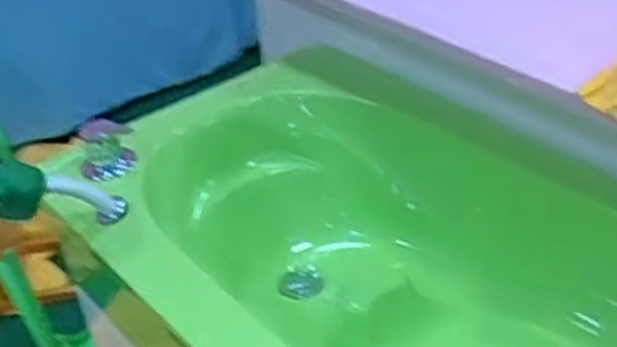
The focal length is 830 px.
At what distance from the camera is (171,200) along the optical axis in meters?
1.32

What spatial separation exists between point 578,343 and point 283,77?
2.262 feet

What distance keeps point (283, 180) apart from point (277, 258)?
13.2 centimetres

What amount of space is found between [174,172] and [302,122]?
22.1cm

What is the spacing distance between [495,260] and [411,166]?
20.9 centimetres

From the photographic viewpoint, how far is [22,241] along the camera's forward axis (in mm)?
2243

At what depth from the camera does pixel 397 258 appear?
1.34 meters

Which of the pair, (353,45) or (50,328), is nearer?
(353,45)

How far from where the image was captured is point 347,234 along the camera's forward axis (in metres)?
1.34

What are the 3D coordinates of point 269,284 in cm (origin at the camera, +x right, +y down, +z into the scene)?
(-6.5, 18.3, 136.4)

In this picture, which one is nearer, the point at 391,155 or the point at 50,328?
the point at 391,155

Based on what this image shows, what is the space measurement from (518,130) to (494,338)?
1.129ft

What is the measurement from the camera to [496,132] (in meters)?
1.29

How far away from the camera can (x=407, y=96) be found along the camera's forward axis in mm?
1306

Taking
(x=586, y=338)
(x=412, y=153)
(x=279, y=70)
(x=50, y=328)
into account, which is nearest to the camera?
(x=586, y=338)

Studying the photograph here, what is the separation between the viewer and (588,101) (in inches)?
38.03

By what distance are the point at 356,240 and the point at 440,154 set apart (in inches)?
8.38

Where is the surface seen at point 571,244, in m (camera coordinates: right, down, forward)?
(0.345, 0.093, 1.086)

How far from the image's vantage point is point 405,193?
1299 mm

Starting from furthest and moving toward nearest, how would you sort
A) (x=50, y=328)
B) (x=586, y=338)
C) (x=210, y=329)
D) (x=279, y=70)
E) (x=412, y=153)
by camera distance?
(x=50, y=328) > (x=279, y=70) > (x=412, y=153) > (x=586, y=338) > (x=210, y=329)

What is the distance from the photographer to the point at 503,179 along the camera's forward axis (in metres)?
1.15

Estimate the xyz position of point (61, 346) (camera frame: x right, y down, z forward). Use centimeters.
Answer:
(-55.7, 39.0, 187.3)
